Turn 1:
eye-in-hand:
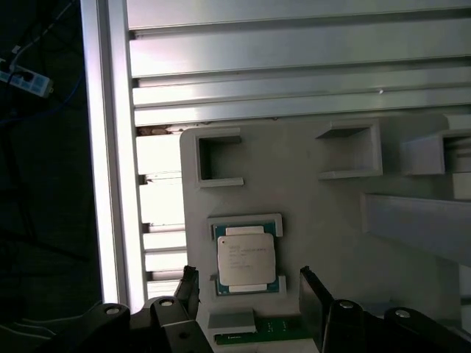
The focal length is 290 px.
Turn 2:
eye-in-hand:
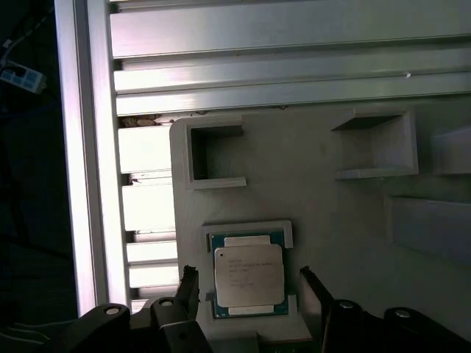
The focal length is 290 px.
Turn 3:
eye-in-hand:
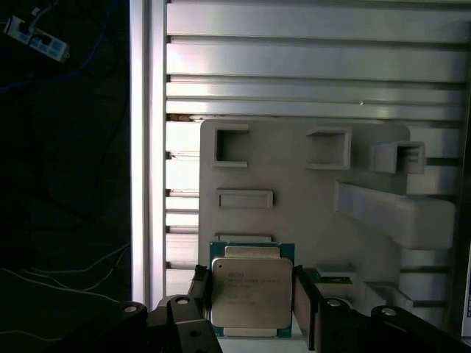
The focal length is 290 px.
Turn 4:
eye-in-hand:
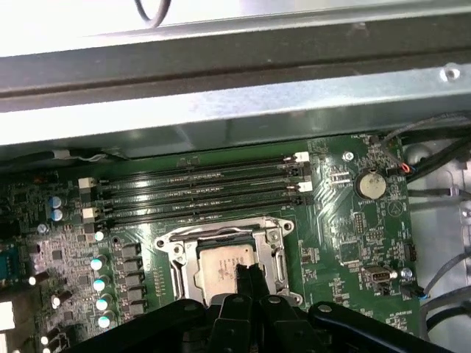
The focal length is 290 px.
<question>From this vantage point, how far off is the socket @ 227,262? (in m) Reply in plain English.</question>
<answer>The depth is 0.210 m.</answer>
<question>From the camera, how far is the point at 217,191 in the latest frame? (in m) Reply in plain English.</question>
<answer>It's about 0.216 m away.</answer>
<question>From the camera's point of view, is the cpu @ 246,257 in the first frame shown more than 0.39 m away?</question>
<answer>no</answer>
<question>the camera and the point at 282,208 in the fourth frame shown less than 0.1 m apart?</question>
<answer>no</answer>
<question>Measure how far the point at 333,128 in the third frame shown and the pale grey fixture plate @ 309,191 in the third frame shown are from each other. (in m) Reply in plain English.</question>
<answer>My estimate is 0.073 m.</answer>
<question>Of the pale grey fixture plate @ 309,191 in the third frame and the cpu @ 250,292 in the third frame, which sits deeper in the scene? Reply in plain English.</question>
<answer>The pale grey fixture plate.</answer>
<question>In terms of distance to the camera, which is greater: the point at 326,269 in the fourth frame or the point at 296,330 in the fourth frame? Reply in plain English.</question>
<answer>Looks like the point at 326,269 in the fourth frame.</answer>
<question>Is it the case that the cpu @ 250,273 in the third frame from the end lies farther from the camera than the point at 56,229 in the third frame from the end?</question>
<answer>no</answer>
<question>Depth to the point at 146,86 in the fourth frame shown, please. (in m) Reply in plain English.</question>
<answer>Its depth is about 0.065 m.</answer>
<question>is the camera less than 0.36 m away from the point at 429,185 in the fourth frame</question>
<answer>yes</answer>
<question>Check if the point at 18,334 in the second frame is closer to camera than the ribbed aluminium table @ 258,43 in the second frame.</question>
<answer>no</answer>
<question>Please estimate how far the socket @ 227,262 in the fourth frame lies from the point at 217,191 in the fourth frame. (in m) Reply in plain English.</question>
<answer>Approximately 0.052 m.</answer>
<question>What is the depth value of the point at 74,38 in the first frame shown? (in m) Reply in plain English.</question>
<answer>It's roughly 1.060 m from the lens.</answer>
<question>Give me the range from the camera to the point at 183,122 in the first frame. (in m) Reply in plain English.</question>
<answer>I'd estimate 0.239 m.</answer>
